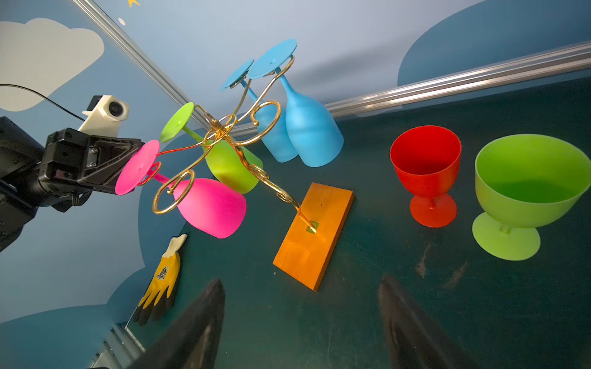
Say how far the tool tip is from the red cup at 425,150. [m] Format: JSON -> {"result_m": 0.321}
